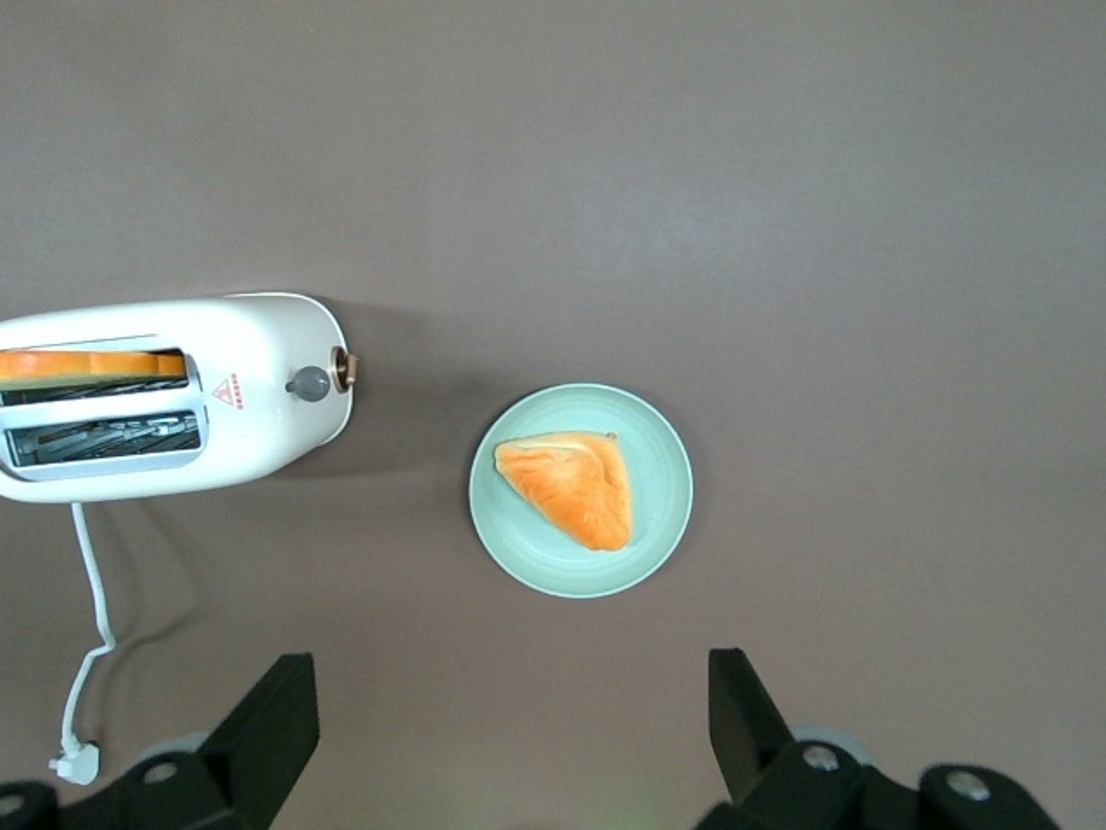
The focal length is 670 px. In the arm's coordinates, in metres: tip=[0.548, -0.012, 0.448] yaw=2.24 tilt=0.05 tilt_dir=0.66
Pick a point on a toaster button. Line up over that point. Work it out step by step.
Toaster button: at (311, 386)
Spot straight below the gripper: (552, 385)
Error right in the picture ≈ -0.159 m
Error up in the picture ≈ 0.023 m
Picture right, in the arm's axes = (cos(yaw), sin(yaw)) = (cos(2.24), sin(2.24)) = (-0.620, 0.784)
Picture up, in the arm's axes = (-sin(yaw), cos(yaw)) = (-0.784, -0.620)
Move = error right · picture right + error up · picture up = -0.159 · (-0.620, 0.784) + 0.023 · (-0.784, -0.620) = (0.081, -0.139) m
New position = tip + move = (0.548, -0.012) + (0.081, -0.139) = (0.629, -0.151) m
Distance to move = √(0.081² + (-0.139)²) = 0.161 m
Already lined up (within 0.02 m)? 0.161 ≥ 0.02, so no
